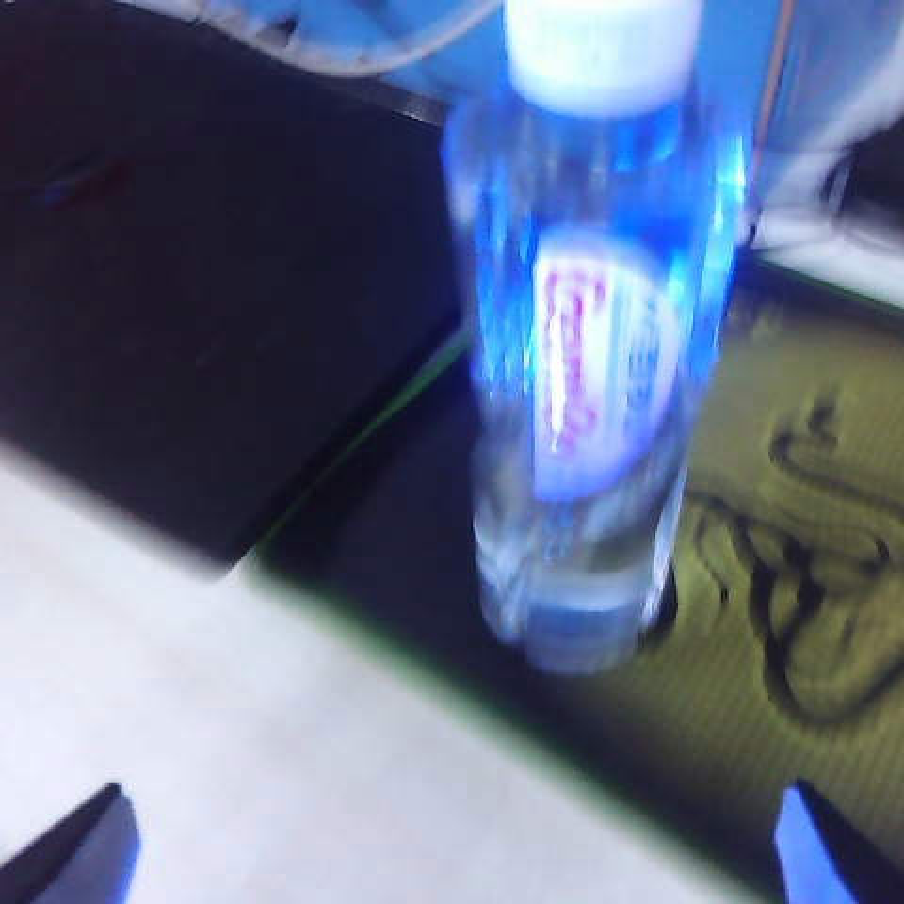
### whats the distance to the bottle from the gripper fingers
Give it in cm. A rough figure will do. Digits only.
9

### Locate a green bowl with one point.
not in the image

